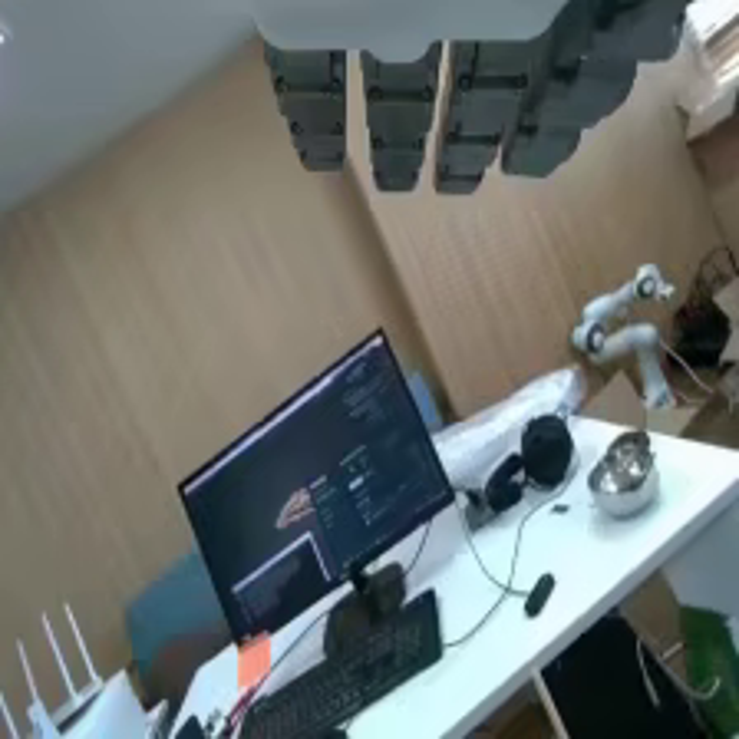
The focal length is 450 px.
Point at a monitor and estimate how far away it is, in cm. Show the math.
Pixel: (348, 466)
Endpoints: (209, 568), (418, 414)
Span in the image = √((418 - 209)² + (568 - 414)²) = 260 px
Real span ≈ 53.2 cm
Distance = focal length · real span / span in the image = 450 · 53.2 / 260 = 92.1 cm
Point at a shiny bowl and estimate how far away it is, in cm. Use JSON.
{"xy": [628, 480], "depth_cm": 74.1}
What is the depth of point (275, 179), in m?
2.645
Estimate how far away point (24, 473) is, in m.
2.525
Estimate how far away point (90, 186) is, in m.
2.566
